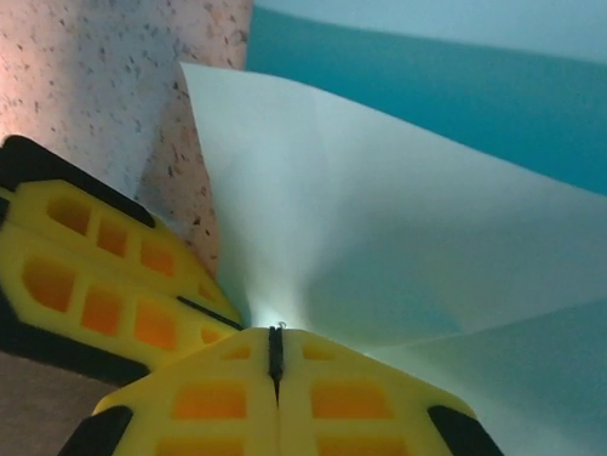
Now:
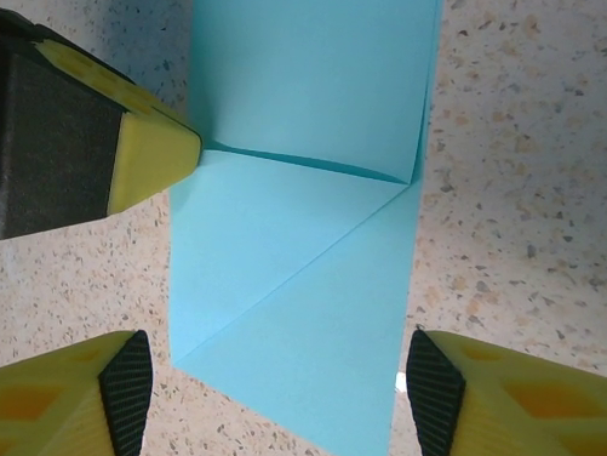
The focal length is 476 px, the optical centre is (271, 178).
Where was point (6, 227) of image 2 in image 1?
moved
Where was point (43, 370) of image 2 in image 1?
on the gripper
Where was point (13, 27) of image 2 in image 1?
moved
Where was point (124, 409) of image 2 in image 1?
on the gripper
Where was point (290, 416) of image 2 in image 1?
out of view
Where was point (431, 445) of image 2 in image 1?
on the gripper
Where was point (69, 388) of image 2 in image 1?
on the gripper
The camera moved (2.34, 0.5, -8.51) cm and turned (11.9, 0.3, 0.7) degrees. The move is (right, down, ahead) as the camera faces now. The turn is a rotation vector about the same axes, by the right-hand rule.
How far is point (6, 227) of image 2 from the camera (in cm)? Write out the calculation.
Same point in image 1: it moved, so can't triangulate
Estimated depth: about 14.2 cm
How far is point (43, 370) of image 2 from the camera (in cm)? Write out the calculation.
Same point in image 1: it moves with the camera, so can't triangulate
Estimated depth: about 7.4 cm
